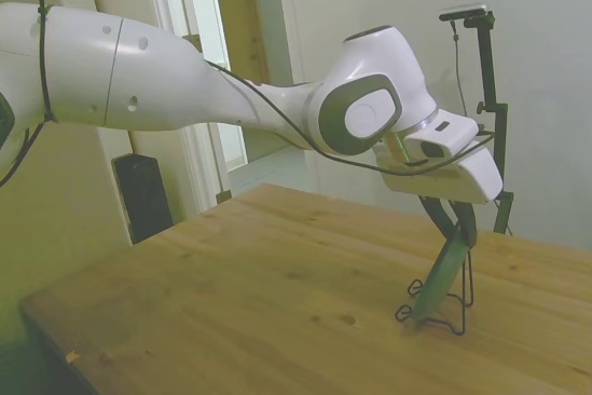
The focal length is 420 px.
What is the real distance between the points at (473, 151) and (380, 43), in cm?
17.5
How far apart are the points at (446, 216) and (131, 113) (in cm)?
47.0
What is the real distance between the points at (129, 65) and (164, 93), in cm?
3.8
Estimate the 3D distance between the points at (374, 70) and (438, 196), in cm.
24.2
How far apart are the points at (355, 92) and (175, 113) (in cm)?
19.5
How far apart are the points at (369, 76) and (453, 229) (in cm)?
30.4
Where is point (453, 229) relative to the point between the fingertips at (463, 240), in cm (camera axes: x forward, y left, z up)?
1.5, 1.0, 1.3
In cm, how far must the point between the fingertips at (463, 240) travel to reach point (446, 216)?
4.2
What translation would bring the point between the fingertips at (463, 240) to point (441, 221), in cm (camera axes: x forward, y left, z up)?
0.1, 3.2, 2.8
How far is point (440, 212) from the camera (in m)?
0.641
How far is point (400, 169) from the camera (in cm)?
63.4
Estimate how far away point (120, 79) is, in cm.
37.1
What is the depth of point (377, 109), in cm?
49.2
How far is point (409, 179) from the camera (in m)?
0.626
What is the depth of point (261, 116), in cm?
56.3
